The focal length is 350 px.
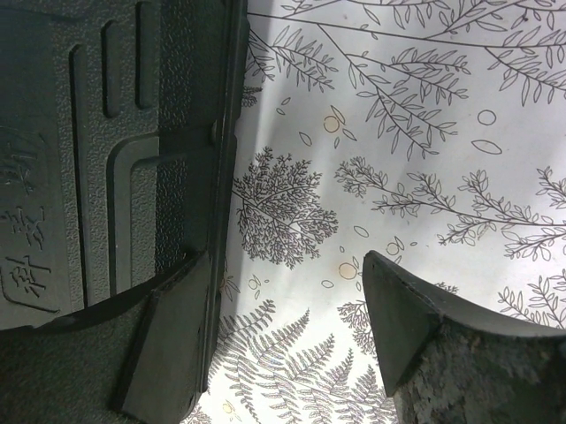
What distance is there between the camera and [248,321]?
20.9 centimetres

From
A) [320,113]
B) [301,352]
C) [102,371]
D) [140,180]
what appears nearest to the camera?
[102,371]

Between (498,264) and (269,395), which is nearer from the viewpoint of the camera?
(498,264)

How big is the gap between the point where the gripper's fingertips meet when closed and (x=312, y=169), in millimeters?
46

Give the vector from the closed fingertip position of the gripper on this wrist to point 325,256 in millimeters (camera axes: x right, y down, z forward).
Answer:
(21, 2, 27)

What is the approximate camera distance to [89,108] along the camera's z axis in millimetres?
125

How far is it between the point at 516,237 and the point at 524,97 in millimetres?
55

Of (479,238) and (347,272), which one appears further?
(347,272)

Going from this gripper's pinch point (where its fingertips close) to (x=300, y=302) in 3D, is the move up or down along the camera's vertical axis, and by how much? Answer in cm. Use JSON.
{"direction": "down", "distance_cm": 2.9}

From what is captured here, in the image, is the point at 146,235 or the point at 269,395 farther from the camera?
the point at 269,395

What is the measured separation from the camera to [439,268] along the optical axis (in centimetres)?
15.6

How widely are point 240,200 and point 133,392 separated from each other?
0.396 feet

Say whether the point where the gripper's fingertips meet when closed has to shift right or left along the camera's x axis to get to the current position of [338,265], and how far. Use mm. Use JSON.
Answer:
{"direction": "right", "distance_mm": 27}

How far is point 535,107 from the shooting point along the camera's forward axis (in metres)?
0.126

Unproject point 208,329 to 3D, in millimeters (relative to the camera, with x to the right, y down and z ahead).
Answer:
(-45, 66, 200)

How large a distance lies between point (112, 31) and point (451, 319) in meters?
0.134

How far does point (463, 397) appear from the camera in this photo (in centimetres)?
6.6

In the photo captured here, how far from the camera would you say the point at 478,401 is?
0.063 meters

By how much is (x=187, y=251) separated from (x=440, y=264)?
11.3 cm

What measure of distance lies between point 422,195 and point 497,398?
0.103 meters

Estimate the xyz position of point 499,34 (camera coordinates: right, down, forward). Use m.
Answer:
(0.077, -0.066, 0.124)

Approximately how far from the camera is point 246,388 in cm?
22.5

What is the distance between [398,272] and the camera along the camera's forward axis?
4.49 inches

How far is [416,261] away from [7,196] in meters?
0.186

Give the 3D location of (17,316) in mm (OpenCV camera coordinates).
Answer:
(-139, 52, 176)

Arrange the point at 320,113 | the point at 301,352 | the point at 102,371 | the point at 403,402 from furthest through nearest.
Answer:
the point at 301,352 > the point at 320,113 > the point at 403,402 > the point at 102,371

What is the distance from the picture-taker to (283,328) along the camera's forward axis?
20.0 cm
